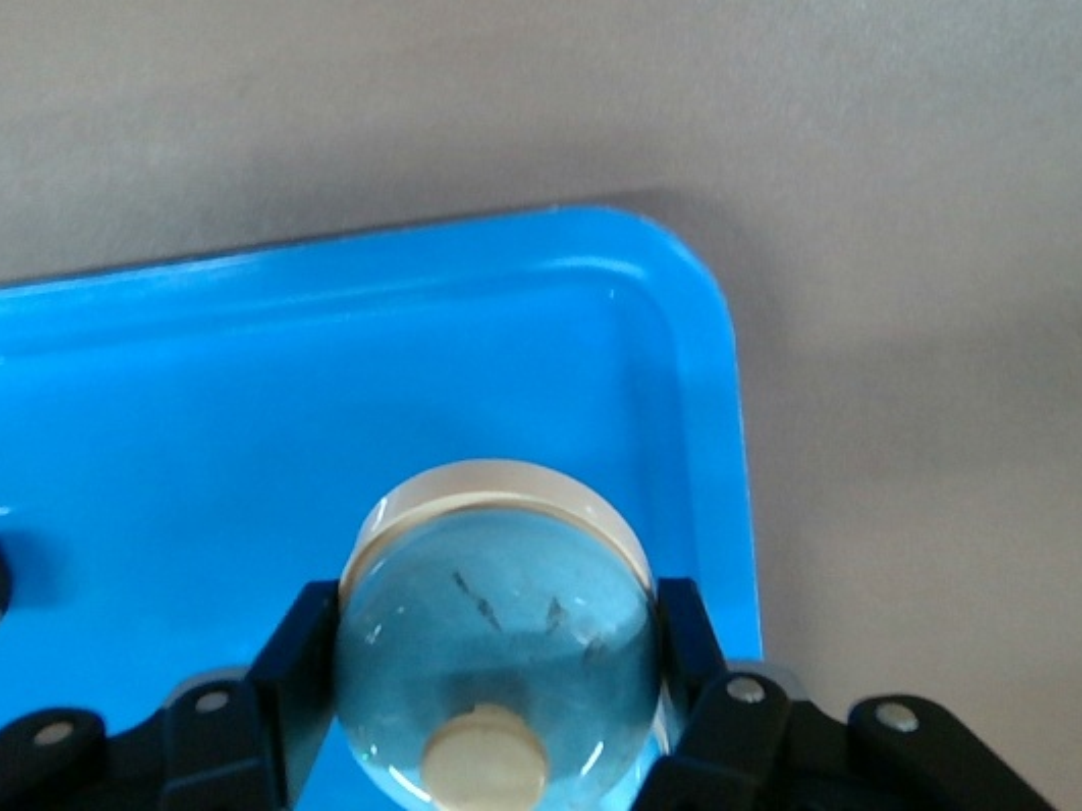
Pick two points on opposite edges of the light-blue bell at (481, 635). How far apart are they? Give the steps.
True size ≈ 5.3 cm
Opposite edges: (337, 635), (659, 635)
Size in pixels = 659 - 337 = 322 px
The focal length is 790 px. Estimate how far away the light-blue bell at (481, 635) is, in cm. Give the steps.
Distance from the camera = focal length * true size / size in pixels = 790 * 5.3 / 322 = 13.0 cm
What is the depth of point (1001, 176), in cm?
20.3
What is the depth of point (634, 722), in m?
0.124
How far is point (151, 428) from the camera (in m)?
0.240
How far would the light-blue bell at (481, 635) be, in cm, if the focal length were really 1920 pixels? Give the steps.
Distance from the camera = focal length * true size / size in pixels = 1920 * 5.3 / 322 = 31.6 cm
